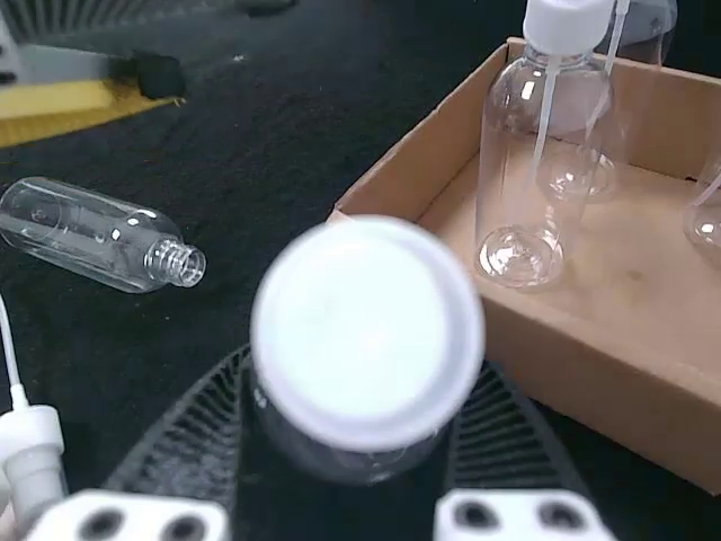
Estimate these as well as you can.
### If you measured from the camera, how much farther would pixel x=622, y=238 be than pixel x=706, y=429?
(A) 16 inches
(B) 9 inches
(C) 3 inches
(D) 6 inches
C

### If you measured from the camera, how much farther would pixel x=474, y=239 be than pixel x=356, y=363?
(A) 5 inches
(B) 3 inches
A

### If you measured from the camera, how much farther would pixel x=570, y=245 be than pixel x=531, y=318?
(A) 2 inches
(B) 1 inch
A

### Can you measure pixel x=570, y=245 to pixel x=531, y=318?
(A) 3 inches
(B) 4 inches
A

